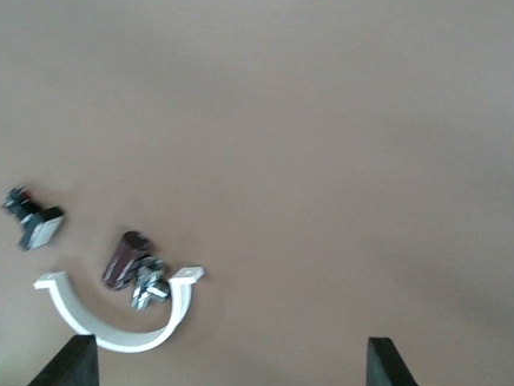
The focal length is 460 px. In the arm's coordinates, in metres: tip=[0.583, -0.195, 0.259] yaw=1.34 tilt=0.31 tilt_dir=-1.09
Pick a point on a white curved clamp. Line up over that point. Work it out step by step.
White curved clamp: at (111, 338)
Where the gripper would land: (318, 175)
Gap right in the picture: about -0.231 m
Gap up in the picture: about -0.199 m
Picture right, in the arm's axes = (cos(yaw), sin(yaw)) = (cos(1.34), sin(1.34)) = (0.229, 0.973)
Picture up, in the arm's axes = (-sin(yaw), cos(yaw)) = (-0.973, 0.229)
Move = gap right * picture right + gap up * picture up = -0.231 * (0.229, 0.973) + (-0.199) * (-0.973, 0.229) = (0.141, -0.270) m
New position = tip + move = (0.583, -0.195) + (0.141, -0.270) = (0.724, -0.465) m
Distance to move = sqrt(0.141^2 + (-0.270)^2) = 0.305 m
Lined up already (within 0.02 m)? 0.305 >= 0.02, so no
